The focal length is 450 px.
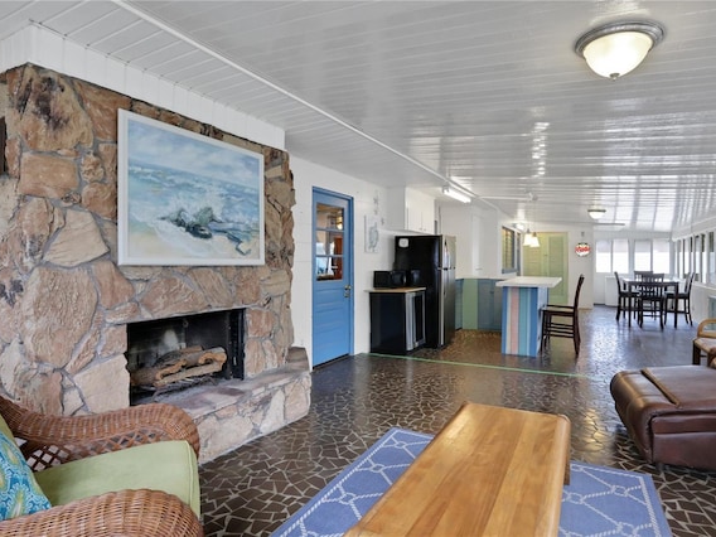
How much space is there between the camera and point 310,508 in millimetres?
2254

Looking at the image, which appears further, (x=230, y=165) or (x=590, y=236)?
(x=590, y=236)

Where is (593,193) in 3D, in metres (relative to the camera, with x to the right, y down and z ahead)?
(3.27, -1.04, 6.12)

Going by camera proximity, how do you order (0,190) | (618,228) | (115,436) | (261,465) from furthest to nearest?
(618,228) > (261,465) > (0,190) > (115,436)

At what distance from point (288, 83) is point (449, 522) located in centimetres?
249

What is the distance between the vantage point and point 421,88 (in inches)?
109

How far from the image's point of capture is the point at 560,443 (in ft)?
6.55

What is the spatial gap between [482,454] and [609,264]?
1221 cm

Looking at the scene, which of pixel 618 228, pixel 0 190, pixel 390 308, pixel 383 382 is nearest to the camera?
pixel 0 190

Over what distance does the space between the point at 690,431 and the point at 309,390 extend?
2546 millimetres

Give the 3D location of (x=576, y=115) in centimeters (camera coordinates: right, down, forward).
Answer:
(154, -107, 309)

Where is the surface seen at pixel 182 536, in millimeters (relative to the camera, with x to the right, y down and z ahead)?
(-486, 742, 1258)

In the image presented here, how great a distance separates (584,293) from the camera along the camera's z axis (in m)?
11.7

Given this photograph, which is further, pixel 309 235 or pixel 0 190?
pixel 309 235

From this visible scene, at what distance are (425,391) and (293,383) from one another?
1.40 m

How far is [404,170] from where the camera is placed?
513 cm

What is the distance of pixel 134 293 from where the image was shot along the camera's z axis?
2.55m

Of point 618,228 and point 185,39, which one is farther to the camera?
point 618,228

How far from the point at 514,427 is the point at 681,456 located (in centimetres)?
123

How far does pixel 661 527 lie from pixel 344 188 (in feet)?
14.4

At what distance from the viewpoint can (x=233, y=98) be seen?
305 cm

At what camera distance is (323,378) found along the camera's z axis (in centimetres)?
468

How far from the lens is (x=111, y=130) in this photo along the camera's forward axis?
2.46 metres
